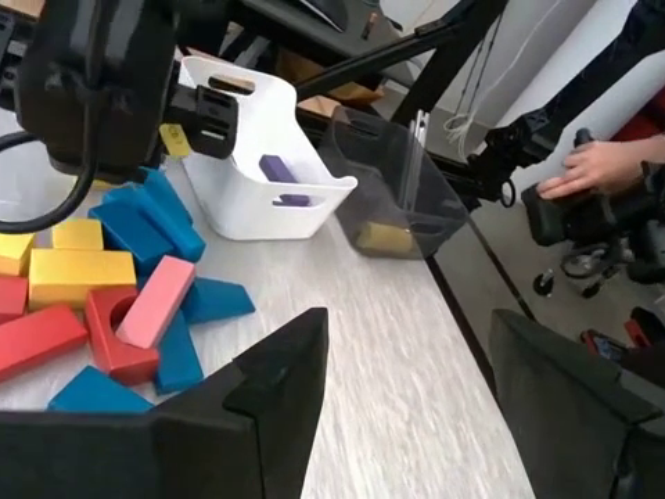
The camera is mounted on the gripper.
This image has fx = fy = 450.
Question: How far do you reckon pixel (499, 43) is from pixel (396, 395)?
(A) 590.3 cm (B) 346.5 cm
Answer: (B) 346.5 cm

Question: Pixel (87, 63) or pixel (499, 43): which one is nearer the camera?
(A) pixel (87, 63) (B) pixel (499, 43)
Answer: (A) pixel (87, 63)

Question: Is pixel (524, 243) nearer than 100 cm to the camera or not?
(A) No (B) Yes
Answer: (A) No

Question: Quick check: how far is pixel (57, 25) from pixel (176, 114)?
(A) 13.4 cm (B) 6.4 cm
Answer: (A) 13.4 cm

